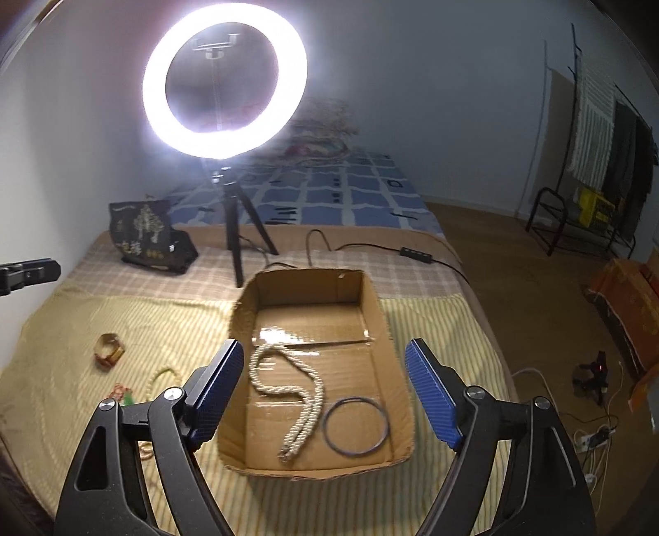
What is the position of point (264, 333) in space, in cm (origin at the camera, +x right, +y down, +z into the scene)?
(-8.3, 8.2, 33.7)

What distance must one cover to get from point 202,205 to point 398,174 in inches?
33.36

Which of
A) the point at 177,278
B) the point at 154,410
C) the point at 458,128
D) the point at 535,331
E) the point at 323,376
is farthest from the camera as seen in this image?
the point at 458,128

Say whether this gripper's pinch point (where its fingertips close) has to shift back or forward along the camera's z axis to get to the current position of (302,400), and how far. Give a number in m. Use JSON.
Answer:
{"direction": "forward", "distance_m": 0.134}

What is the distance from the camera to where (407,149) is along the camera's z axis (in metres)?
1.429

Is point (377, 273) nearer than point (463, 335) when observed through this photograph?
No

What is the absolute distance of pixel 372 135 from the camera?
4.581 feet

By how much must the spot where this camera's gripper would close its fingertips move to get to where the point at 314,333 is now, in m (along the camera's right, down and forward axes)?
(-0.014, 0.044, 0.210)

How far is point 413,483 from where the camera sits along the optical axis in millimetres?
184

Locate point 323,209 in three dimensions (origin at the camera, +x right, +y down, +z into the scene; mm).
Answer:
(-1, -186, 715)

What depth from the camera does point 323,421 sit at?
9.49 inches

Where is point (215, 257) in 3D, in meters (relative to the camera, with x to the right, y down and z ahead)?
(-0.228, -0.036, 0.497)

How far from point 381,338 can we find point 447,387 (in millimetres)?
217

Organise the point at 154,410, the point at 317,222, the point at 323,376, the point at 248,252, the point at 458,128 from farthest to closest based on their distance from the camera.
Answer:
the point at 458,128
the point at 317,222
the point at 248,252
the point at 323,376
the point at 154,410

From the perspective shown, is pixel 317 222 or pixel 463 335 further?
pixel 317 222

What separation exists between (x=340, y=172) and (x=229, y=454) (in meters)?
1.042

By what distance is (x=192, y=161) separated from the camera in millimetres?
1041

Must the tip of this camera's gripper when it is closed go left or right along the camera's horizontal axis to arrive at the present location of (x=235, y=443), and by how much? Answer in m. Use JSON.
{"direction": "left", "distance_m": 0.088}

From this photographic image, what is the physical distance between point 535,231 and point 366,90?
1.530 metres

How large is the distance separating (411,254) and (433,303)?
144 mm

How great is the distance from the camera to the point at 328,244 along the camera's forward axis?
1.756ft

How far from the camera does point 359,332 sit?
1.121 feet

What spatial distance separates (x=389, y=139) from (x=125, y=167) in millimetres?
1429

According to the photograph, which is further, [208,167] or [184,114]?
[208,167]

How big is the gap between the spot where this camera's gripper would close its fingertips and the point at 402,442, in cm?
15.8

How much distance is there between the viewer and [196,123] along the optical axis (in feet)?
1.006

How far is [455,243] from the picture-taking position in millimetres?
1217
